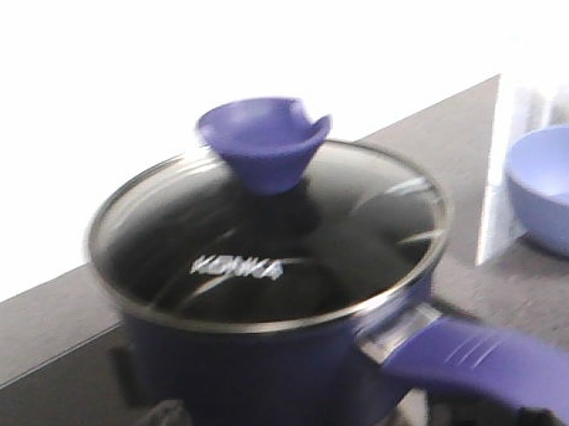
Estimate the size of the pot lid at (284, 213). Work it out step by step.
Real size ≈ 16.5 cm
Opposite edges: (89, 254), (433, 183)
Size in the image = √((433 − 89)² + (254 − 183)²) = 351 px
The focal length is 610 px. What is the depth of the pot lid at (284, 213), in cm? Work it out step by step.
Depth = focal length × real size ÷ size in the image = 610 × 16.5 ÷ 351 = 28.7 cm
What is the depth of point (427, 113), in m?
0.755
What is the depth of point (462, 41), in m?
0.759
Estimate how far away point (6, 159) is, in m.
0.441
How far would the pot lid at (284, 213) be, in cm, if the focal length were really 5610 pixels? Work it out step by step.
Depth = focal length × real size ÷ size in the image = 5610 × 16.5 ÷ 351 = 263.7 cm
